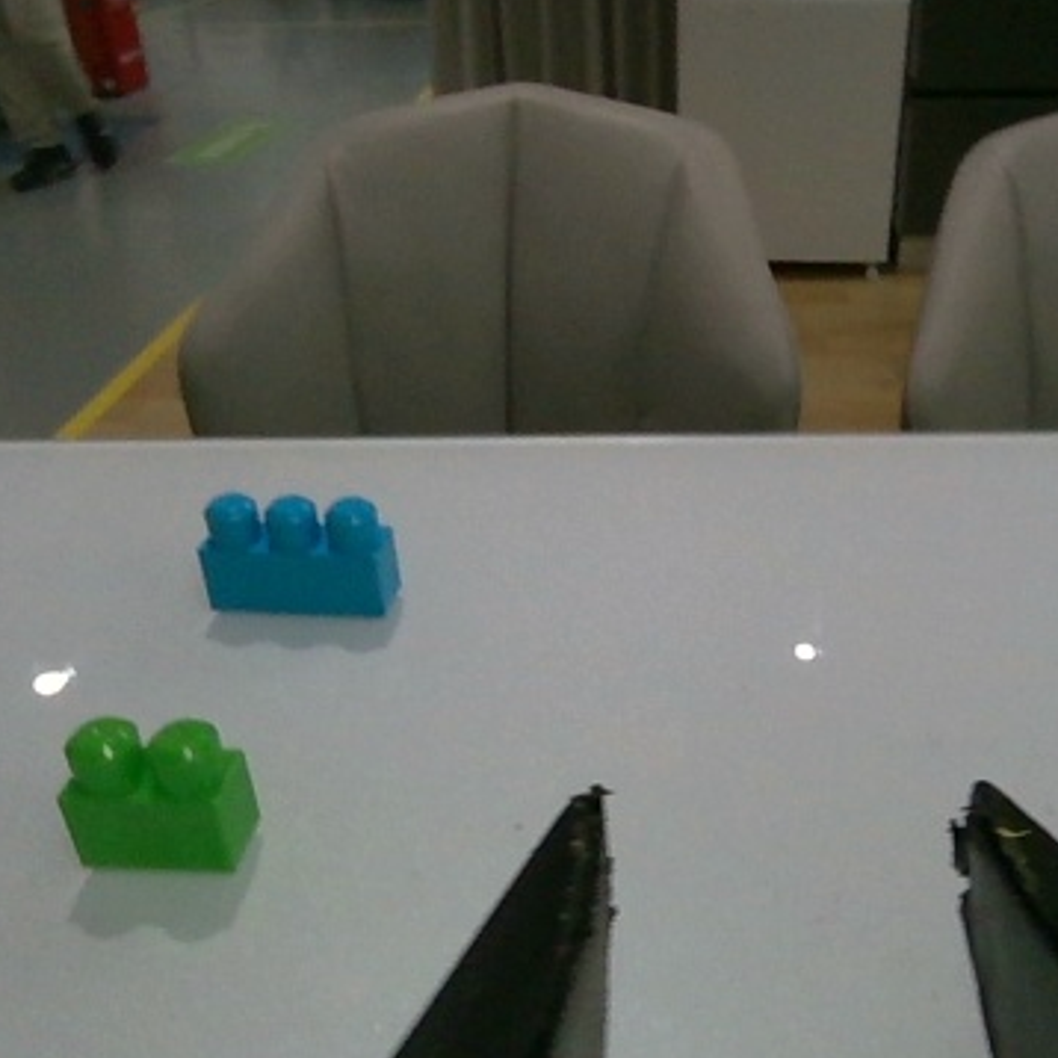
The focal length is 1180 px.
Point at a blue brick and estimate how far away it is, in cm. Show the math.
Position in the image: (282, 562)
Opposite edges: (199, 553), (394, 558)
Apparent size = sqrt((394 - 199)^2 + (558 - 553)^2) = 195 px
Actual size: about 10.0 cm
Depth = focal length * actual size / apparent size = 1180 * 10.0 / 195 = 60.5 cm
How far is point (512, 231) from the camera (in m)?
0.963
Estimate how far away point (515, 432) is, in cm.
100.6
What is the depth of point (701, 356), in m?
0.896
